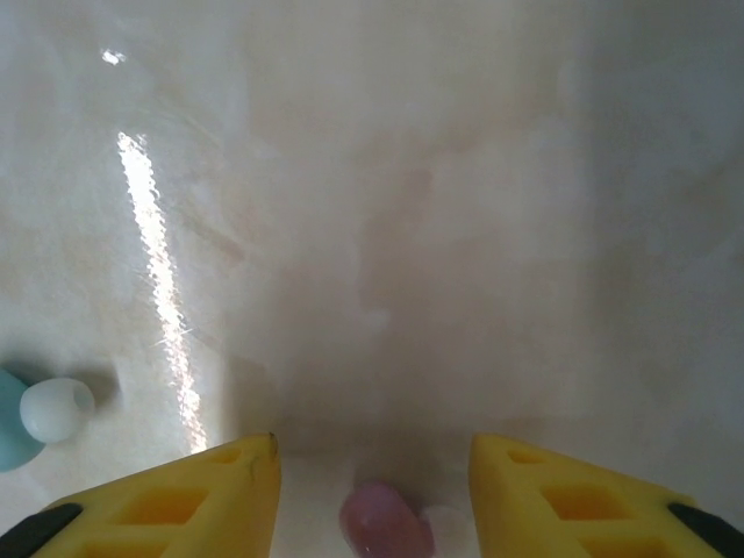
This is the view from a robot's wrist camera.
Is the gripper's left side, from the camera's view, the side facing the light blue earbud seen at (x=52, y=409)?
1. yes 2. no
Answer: 1. yes
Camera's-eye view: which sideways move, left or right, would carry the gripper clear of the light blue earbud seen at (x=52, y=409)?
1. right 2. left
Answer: 1. right
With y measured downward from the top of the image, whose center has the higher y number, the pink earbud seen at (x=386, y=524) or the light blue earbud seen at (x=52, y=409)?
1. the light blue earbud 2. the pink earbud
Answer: 2. the pink earbud
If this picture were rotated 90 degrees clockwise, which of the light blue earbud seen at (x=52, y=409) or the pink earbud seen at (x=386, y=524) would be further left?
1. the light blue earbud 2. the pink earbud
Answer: 2. the pink earbud
